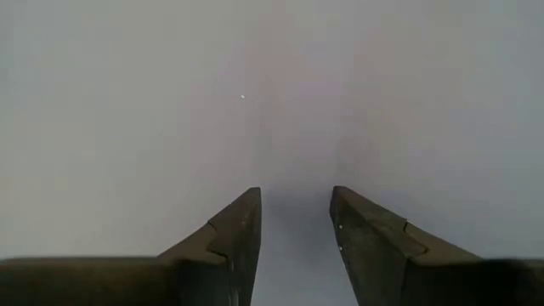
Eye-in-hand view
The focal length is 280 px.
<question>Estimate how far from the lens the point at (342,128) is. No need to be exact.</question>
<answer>0.10 metres</answer>
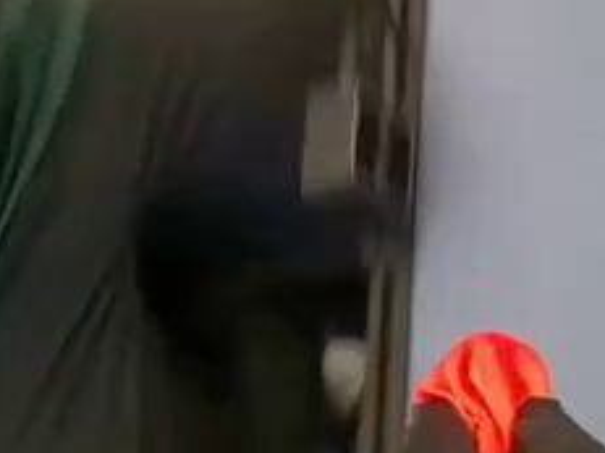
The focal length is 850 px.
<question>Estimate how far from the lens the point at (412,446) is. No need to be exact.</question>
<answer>0.09 metres</answer>
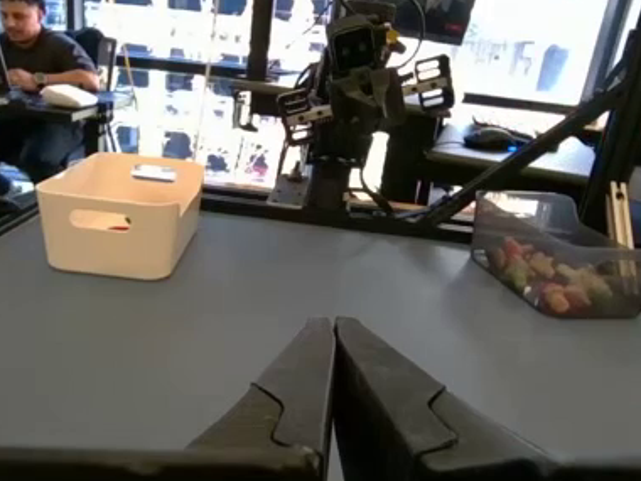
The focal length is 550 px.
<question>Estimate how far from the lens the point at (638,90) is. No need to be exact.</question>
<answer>0.71 metres</answer>
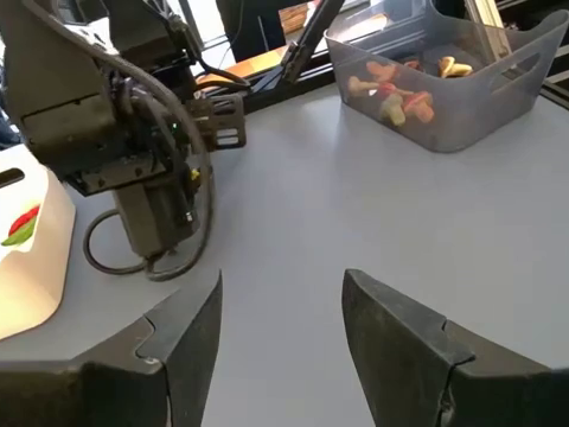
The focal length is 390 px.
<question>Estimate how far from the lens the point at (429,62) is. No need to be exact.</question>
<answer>0.50 metres</answer>
